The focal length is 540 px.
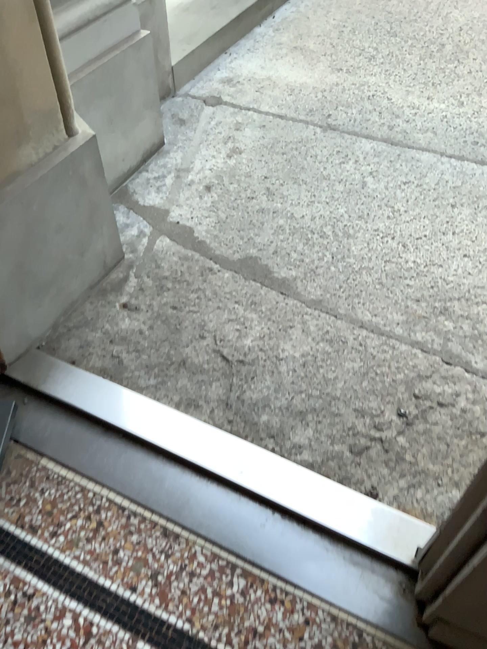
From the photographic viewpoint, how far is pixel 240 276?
1.87 m

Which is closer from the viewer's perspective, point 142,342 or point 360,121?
point 142,342

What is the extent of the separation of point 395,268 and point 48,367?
3.88 ft

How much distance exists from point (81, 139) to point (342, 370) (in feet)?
3.25

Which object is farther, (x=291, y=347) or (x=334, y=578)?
(x=291, y=347)

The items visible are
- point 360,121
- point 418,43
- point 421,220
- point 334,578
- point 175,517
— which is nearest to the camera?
point 334,578

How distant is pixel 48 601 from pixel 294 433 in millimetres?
689

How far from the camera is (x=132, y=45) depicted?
79.3 inches

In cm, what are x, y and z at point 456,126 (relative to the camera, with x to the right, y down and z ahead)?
(99, -89, 252)

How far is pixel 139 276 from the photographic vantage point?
187 centimetres

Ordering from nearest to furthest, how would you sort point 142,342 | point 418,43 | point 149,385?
point 149,385 < point 142,342 < point 418,43

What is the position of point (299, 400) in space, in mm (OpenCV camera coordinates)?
(159, 231, 1512)

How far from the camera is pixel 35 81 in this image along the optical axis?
4.39 feet

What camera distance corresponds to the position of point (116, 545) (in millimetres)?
1245

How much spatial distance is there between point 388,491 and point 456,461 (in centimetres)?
20

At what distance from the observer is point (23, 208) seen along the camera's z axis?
140 cm

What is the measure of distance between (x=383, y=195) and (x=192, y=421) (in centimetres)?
126

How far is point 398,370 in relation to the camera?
1586mm

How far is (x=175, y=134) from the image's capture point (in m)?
2.52

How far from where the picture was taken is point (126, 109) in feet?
6.77

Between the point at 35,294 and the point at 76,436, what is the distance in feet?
1.38

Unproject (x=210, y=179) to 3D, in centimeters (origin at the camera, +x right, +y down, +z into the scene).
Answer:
(-13, -57, 226)

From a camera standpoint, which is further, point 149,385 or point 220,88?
point 220,88
